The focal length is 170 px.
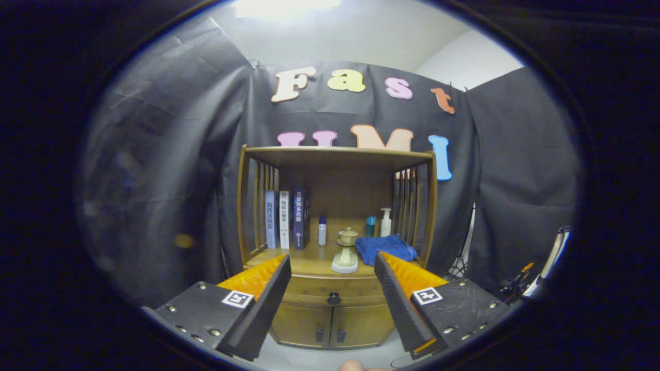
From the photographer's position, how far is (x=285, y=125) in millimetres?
848

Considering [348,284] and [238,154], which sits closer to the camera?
[348,284]

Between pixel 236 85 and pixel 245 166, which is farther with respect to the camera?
pixel 236 85

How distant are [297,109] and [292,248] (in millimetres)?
835

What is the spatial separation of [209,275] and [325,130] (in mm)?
1066

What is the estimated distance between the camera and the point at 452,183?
32.53 inches

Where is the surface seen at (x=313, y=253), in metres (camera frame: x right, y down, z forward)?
(-0.072, 0.252, 0.572)

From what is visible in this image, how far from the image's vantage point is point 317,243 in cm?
67.7

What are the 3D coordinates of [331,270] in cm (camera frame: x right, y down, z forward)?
(-0.6, 25.7, 43.8)

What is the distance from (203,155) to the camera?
0.58m

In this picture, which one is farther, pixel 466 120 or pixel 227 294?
pixel 466 120

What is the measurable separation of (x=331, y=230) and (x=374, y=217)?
0.699ft

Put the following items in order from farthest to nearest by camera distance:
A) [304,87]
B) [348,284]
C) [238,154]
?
[304,87] > [238,154] > [348,284]

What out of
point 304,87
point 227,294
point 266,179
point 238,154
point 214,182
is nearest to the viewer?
point 227,294

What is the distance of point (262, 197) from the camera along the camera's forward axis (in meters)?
0.56

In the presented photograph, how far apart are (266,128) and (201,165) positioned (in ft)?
1.46

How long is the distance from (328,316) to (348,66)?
1.53 metres

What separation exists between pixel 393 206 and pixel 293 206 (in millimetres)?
430

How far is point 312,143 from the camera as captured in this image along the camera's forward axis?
0.84 meters

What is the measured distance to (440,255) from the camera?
845mm

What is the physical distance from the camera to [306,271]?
0.42 meters

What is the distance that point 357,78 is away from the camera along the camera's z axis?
0.85m

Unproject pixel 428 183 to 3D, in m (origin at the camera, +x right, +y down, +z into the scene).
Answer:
(0.277, -0.029, 0.438)
